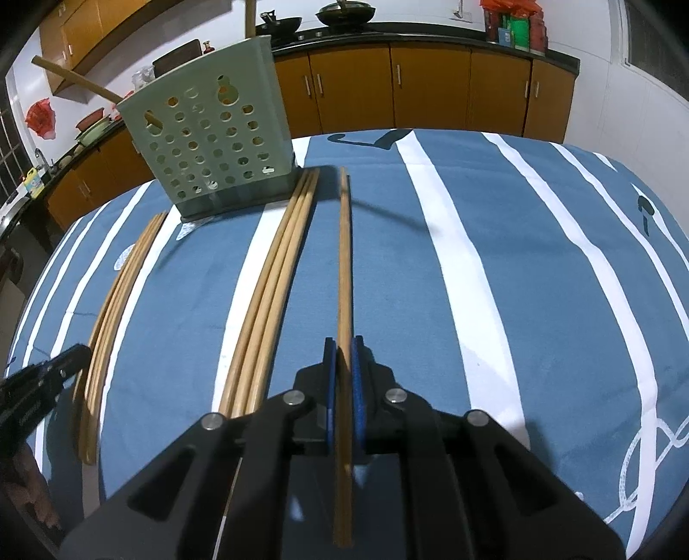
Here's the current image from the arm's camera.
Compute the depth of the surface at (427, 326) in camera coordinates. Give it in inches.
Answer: 5.3
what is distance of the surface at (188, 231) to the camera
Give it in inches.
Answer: 8.7
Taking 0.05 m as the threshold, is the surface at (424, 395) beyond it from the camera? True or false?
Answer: True.
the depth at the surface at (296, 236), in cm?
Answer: 18.1
